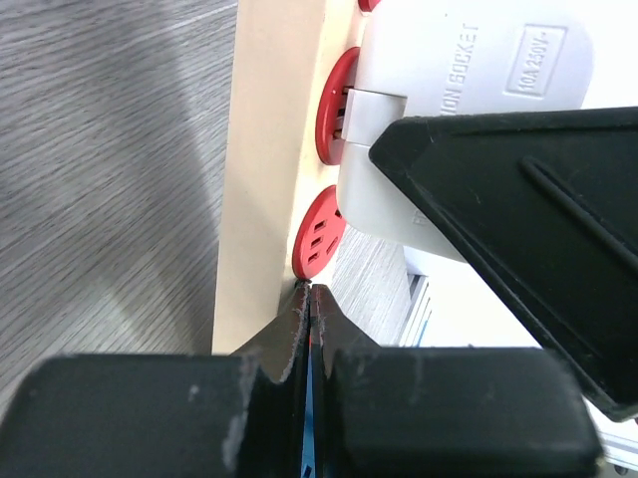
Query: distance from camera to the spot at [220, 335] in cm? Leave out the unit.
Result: 16
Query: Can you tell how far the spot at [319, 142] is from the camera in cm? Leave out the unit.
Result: 12
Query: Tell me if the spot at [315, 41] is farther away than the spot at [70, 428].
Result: Yep.
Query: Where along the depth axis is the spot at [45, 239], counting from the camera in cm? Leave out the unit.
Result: 13
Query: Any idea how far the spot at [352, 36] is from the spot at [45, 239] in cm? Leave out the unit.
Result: 11
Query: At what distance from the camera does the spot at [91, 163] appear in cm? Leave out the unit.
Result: 14
